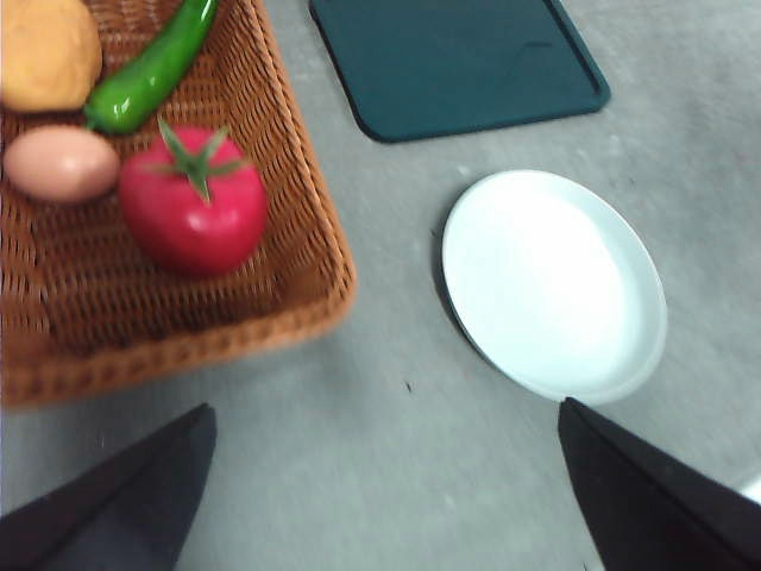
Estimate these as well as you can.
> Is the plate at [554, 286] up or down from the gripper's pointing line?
Down.
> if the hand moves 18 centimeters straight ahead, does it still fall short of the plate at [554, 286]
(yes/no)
Yes.
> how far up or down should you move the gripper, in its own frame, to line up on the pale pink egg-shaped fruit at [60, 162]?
3.0 centimeters up.
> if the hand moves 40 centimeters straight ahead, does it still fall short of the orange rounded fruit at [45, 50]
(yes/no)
No.
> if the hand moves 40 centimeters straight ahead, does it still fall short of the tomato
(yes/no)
No.
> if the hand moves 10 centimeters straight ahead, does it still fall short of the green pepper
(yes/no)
Yes.
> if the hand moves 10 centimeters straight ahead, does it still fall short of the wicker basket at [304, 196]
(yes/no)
Yes.
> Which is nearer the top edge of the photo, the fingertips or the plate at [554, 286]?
The plate at [554, 286].
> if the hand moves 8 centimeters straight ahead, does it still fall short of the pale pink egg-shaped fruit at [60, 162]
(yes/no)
Yes.
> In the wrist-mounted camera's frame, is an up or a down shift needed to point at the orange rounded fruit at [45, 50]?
Up.
